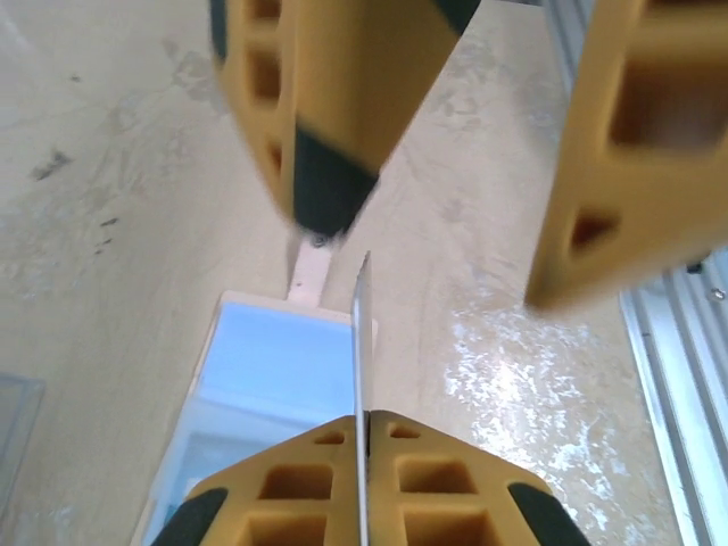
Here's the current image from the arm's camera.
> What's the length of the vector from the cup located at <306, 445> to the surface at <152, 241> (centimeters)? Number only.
not found
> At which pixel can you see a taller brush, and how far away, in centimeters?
can't see any taller brush
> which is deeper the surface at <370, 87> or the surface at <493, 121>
surface at <493, 121>
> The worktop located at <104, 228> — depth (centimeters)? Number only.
31.2
